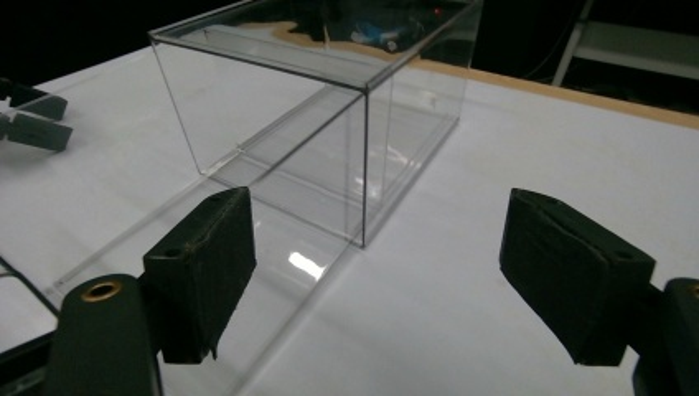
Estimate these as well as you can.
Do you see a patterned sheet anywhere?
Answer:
no
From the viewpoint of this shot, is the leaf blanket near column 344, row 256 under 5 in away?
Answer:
This photo doesn't show any leaf blanket.
Would pixel column 284, row 367 be farther from the viewpoint than pixel column 510, row 164?
Answer:
no
Let me know the depth of pixel column 462, row 357. Tell me briefly.
Answer:
Depth: 7.1 in.
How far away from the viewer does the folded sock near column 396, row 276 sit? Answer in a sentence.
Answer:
I can't tell, because I don't see any folded sock.
